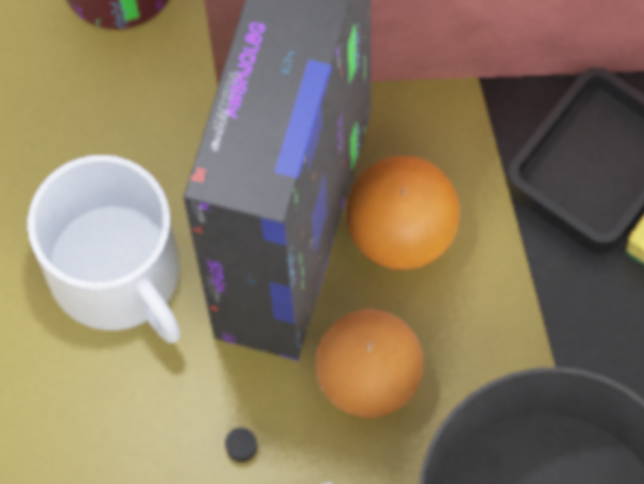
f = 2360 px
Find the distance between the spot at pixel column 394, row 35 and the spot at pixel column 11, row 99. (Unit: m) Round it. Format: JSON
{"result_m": 0.3}

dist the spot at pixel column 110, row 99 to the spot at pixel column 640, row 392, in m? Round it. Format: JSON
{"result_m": 0.4}

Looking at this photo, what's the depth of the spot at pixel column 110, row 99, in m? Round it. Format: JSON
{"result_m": 1.6}

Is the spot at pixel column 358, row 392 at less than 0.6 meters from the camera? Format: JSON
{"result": false}

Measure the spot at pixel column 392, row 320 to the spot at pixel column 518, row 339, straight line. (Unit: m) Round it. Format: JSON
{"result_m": 0.1}

